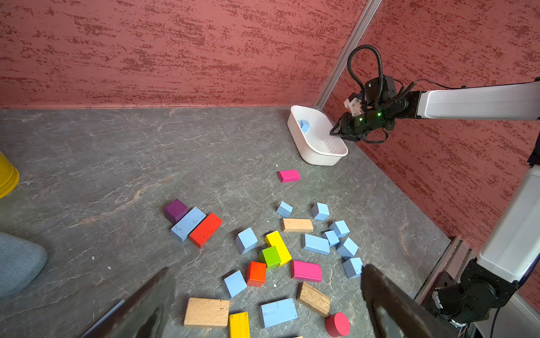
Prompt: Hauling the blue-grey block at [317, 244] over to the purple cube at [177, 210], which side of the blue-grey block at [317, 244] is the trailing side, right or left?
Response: right

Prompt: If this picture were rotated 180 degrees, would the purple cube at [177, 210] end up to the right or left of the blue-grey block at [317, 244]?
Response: right

